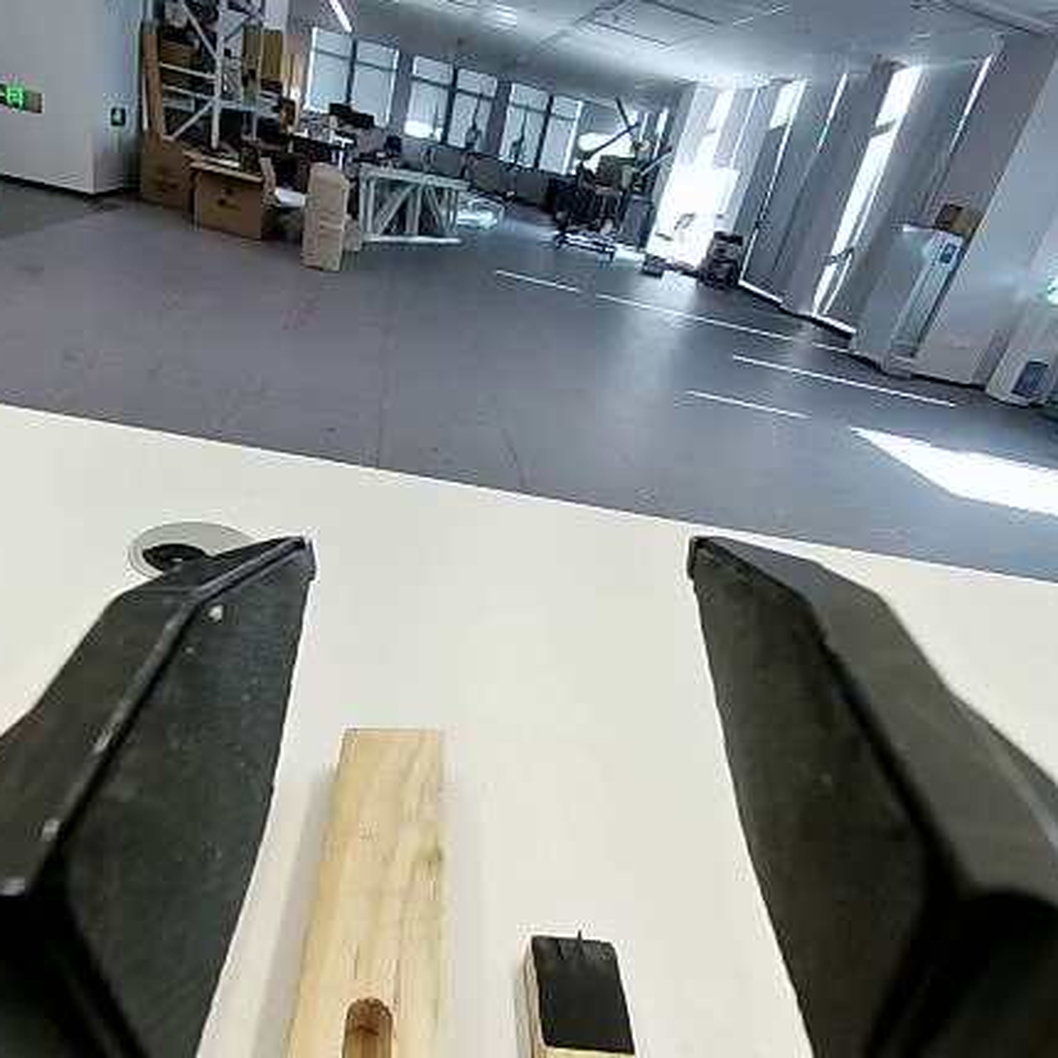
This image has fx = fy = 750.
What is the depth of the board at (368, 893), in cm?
19.6
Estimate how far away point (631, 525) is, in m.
0.50
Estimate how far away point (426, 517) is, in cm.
44.6
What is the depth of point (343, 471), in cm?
47.3
